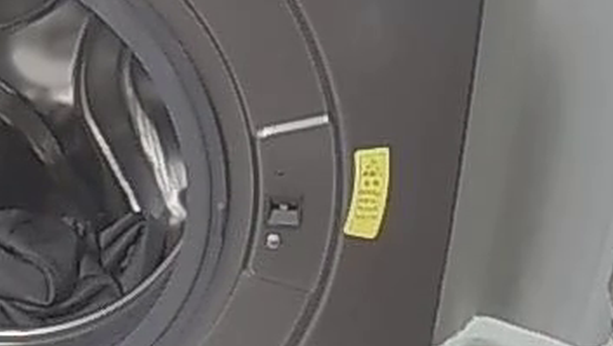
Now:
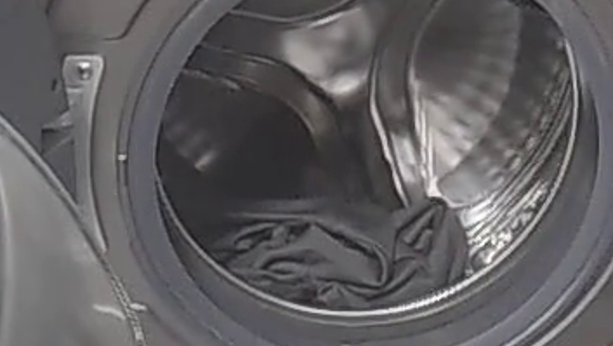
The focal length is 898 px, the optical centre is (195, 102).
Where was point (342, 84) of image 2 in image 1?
[60, 94]
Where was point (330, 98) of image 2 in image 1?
[45, 109]
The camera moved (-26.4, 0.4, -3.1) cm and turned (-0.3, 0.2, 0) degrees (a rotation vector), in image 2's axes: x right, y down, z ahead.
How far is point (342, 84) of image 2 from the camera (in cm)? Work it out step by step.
Match in image 1: (60, 94)
Lens distortion: small
Without the rotation = (60, 94) rotated by (0.3, -0.2, 0) degrees = (57, 89)
Disparity in x = 57 - 342 = -285 px
Pixels from centre = 57 - 195 = -138 px
Depth = (focal length * move right - pixels from centre * move ahead) / disparity = (898 * (-26.4) - (-138) * (-3.1)) / (-285) = (-23707.2 - 427.8) / (-285) = -24135 / (-285) = 84.7 cm
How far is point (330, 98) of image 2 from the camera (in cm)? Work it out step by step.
Match in image 1: (45, 109)
Lens distortion: small
Without the rotation = (45, 109) rotated by (0.3, -0.2, 0) degrees = (42, 104)
Disparity in x = 42 - 330 = -288 px
Pixels from centre = 42 - 195 = -153 px
Depth = (focal length * move right - pixels from centre * move ahead) / disparity = (898 * (-26.4) - (-153) * (-3.1)) / (-288) = (-23707.2 - 474.3) / (-288) = -24181.5 / (-288) = 84.0 cm
